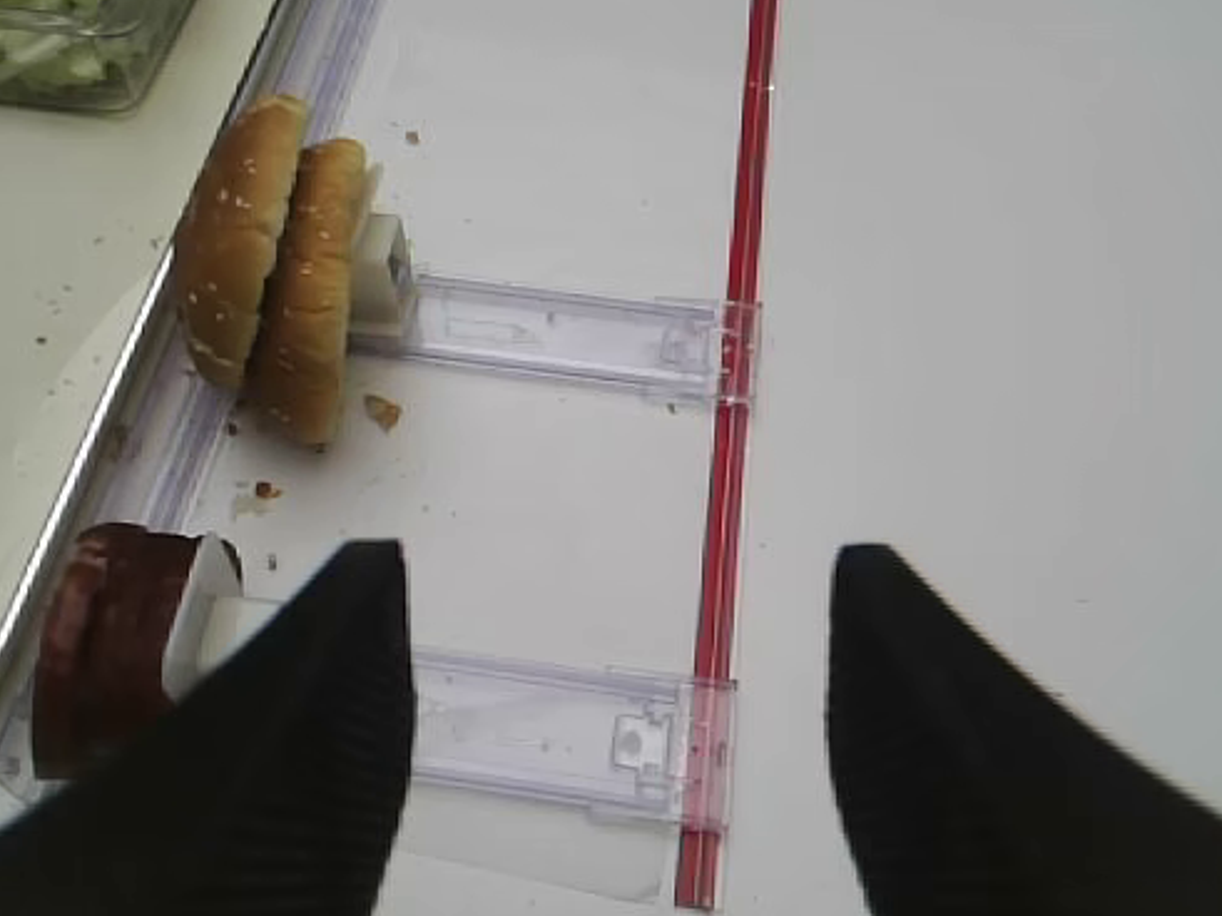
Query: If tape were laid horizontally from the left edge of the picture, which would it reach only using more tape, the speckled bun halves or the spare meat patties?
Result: the speckled bun halves
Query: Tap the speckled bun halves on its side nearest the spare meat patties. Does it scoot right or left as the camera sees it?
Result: right
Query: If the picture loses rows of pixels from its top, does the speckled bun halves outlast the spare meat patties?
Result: no
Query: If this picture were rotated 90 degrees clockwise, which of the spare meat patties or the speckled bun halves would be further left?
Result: the spare meat patties
